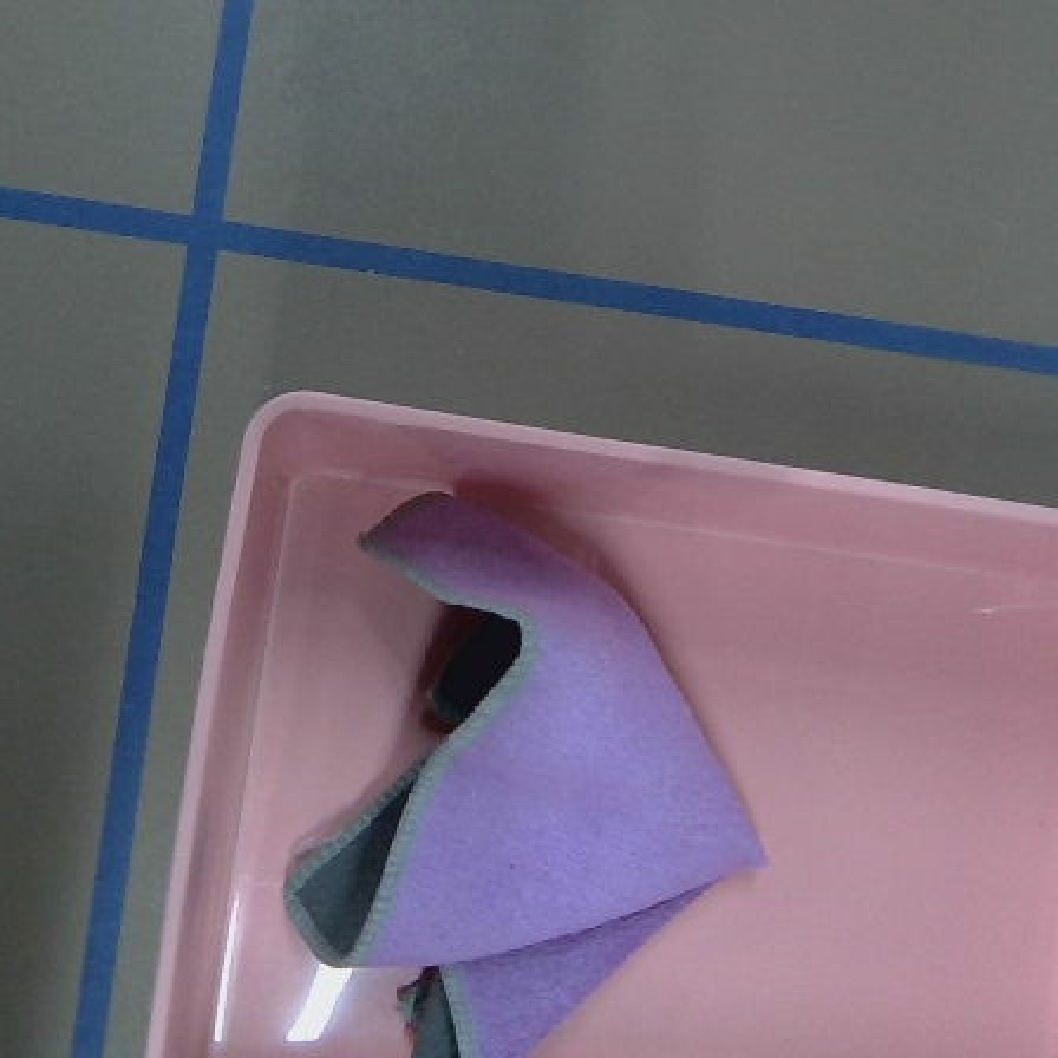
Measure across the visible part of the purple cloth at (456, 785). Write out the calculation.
Real size ≈ 14.1 cm
Edge pixels: (294, 917), (646, 632)
Size in pixels = √((646 - 294)² + (917 - 632)²) = 453 px
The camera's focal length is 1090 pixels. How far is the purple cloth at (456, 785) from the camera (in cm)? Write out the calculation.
Depth = focal length · real size / size in pixels = 1090 · 14.1 / 453 = 33.9 cm
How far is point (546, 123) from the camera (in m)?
0.380
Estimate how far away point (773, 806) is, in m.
0.370
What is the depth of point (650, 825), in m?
0.320
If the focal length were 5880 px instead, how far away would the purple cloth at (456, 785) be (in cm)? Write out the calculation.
Depth = focal length · real size / size in pixels = 5880 · 14.1 / 453 = 183.0 cm
